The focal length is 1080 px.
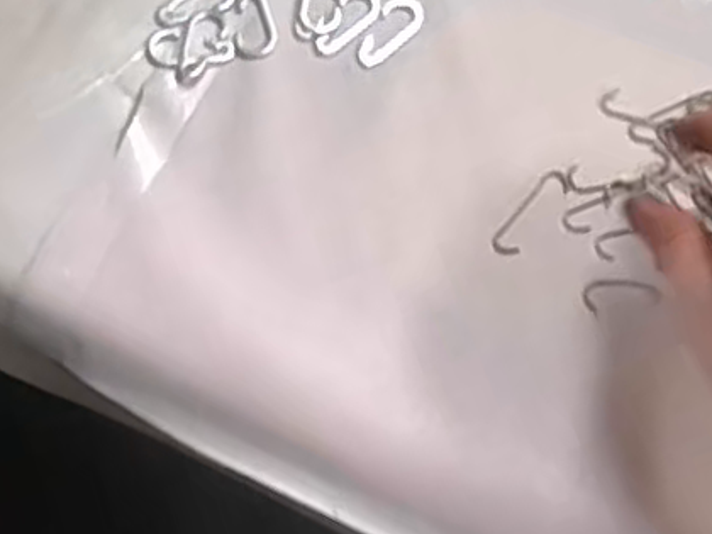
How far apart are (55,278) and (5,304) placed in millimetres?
24

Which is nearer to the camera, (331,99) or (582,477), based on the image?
(582,477)

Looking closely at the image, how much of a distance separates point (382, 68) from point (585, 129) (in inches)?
3.39

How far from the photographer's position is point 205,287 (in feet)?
1.384

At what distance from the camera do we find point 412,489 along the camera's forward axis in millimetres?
401

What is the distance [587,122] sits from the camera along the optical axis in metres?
0.463

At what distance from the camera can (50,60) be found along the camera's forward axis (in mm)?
454

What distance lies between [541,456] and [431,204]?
4.23 inches

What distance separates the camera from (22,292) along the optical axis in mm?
414

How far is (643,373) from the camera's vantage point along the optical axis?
0.424 metres

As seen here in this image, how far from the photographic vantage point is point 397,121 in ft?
1.504

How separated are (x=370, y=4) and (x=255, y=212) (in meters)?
0.109

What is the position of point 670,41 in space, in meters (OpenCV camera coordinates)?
(0.128, -0.094, 0.481)

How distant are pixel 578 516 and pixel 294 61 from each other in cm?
21.4

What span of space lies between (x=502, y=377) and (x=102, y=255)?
16.1cm

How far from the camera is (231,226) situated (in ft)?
1.423

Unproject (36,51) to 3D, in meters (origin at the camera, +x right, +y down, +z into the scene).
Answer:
(-0.139, -0.094, 0.455)

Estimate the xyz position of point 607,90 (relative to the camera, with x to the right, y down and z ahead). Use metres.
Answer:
(0.100, -0.072, 0.468)

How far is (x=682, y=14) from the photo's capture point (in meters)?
0.487
